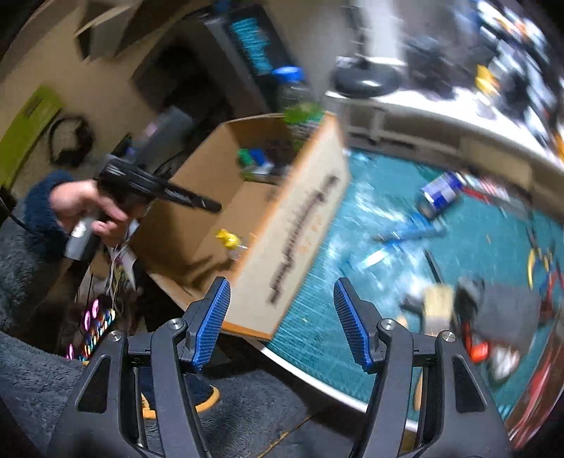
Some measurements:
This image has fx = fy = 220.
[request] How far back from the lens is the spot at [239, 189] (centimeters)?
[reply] 53.7 cm.
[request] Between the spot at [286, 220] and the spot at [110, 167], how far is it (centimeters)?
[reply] Close to 20.8 cm.
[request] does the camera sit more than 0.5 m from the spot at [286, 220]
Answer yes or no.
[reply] No
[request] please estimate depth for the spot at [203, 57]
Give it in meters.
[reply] I'd say 0.305 m.
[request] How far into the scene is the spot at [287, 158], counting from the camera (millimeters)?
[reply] That's 448 mm.
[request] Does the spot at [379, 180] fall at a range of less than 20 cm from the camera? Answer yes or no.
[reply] No
